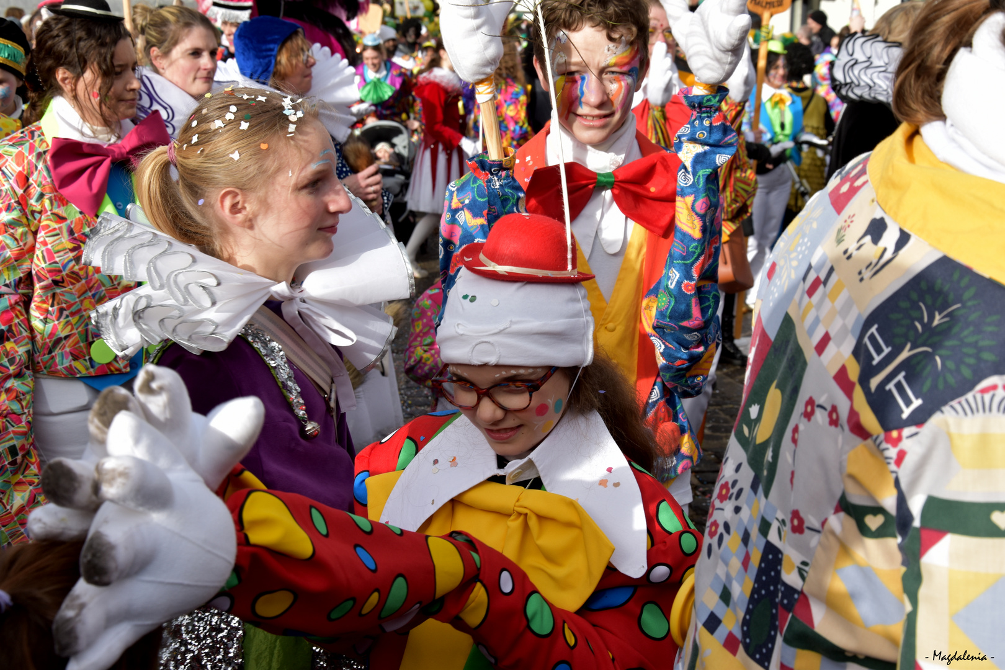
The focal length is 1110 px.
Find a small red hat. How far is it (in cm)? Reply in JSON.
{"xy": [523, 251], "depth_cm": 121.8}
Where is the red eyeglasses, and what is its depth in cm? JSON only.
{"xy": [494, 392], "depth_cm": 121.8}
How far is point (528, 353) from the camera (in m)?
1.20
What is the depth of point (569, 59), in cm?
151.3
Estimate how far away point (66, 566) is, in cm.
87.8
